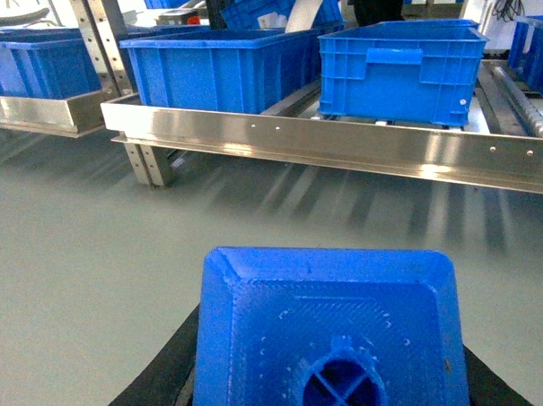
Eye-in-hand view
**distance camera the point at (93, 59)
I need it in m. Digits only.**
1.063

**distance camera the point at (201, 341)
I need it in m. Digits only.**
0.066

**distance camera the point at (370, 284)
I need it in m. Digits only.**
0.062

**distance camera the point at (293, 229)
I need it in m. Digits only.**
1.051

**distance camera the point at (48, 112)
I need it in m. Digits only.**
1.082

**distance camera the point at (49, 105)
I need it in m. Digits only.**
1.064

